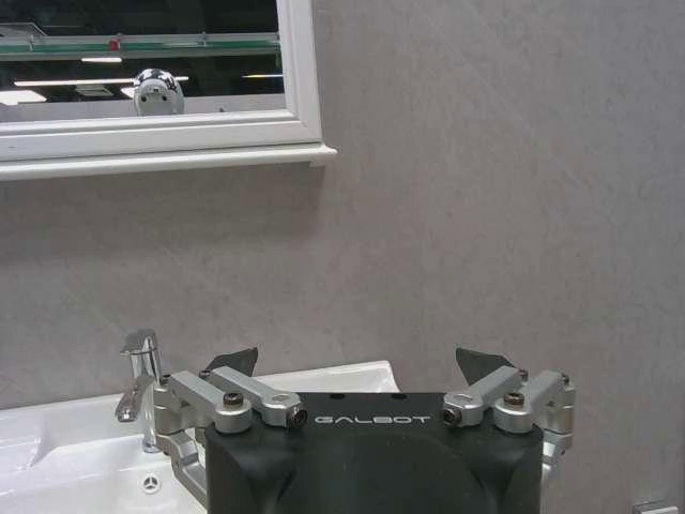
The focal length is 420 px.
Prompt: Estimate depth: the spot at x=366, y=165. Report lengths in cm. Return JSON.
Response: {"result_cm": 73.2}

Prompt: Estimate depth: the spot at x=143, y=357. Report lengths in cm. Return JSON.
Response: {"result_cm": 61.9}

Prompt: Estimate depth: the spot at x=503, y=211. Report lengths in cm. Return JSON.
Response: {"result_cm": 78.2}

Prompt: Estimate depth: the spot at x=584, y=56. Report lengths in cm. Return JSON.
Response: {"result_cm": 77.0}

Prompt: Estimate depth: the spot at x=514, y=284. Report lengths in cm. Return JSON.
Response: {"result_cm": 80.2}

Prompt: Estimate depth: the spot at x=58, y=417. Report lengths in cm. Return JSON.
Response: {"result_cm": 67.2}

